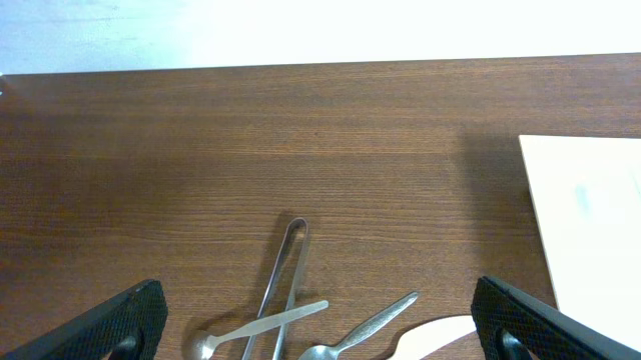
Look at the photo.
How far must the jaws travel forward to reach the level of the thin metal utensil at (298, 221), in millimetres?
217
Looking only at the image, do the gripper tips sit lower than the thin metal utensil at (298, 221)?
yes
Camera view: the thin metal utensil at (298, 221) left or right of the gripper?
left
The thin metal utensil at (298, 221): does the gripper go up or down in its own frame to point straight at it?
down
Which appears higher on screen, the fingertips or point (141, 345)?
the fingertips
